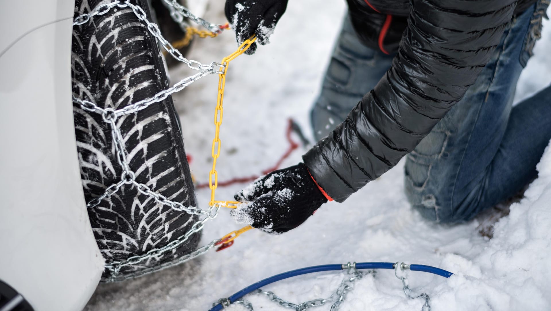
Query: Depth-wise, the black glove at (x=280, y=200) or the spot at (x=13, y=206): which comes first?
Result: spot at (x=13, y=206)
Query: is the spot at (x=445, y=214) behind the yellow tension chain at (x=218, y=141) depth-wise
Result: Yes
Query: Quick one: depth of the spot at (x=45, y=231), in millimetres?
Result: 663
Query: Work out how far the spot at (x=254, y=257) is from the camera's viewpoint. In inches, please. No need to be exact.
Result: 38
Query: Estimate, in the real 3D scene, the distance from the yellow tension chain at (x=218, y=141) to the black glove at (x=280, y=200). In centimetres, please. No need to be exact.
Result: 11
